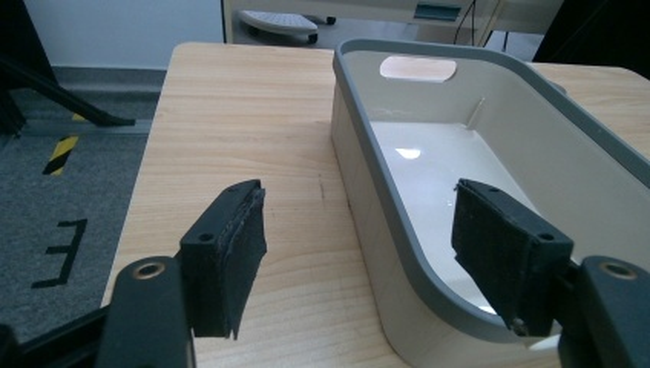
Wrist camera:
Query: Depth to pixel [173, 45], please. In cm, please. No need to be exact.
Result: 127 centimetres
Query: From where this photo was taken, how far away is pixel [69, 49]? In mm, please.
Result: 1146 millimetres
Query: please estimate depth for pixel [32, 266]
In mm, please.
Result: 803 millimetres
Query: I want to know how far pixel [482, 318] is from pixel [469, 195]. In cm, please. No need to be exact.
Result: 6 centimetres
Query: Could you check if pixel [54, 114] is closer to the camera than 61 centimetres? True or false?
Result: false
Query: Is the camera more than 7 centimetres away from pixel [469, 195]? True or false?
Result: true
